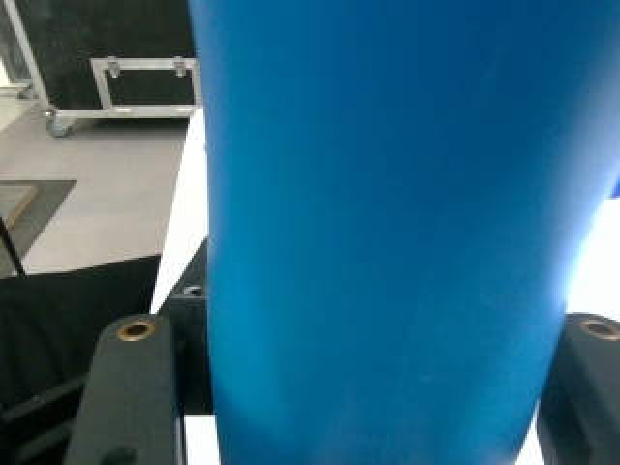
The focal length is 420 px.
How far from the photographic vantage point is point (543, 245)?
0.167ft

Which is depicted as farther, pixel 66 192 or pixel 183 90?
pixel 183 90

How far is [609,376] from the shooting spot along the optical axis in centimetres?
6.4

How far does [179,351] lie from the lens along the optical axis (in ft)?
0.250

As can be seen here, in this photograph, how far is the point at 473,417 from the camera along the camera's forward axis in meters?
0.062

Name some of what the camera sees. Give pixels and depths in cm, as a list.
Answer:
- bottle (386,223): 4.7 cm

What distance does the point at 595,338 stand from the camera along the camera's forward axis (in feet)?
0.240

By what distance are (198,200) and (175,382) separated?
294mm

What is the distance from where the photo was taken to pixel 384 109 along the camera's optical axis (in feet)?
0.137

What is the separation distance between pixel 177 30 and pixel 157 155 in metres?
0.556

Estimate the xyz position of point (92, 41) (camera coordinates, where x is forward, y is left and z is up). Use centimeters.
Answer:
(186.6, 98.5, 86.2)

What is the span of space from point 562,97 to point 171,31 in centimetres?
208.8

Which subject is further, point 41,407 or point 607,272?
point 607,272

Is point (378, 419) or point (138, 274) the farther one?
point (138, 274)

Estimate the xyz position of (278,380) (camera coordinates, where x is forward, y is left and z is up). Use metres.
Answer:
(0.061, 0.005, -0.022)

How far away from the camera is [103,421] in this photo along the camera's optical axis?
0.183 ft

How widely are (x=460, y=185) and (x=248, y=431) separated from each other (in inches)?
2.04

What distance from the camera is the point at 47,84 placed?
1.978 meters
